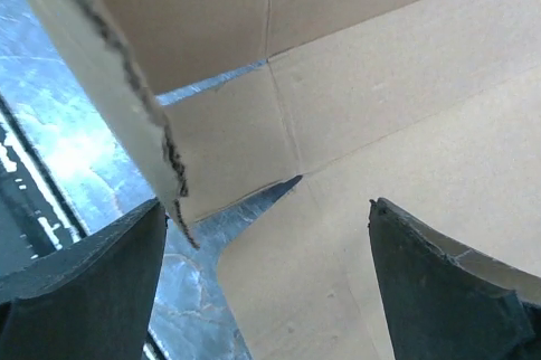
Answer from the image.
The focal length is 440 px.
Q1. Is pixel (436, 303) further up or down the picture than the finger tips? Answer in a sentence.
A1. Pixel (436, 303) is further down in the picture.

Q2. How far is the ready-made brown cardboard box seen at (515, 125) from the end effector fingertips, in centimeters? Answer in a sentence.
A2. Right now, the ready-made brown cardboard box is 16.9cm from the gripper tips.

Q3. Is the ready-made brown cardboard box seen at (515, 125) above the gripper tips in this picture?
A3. Yes.

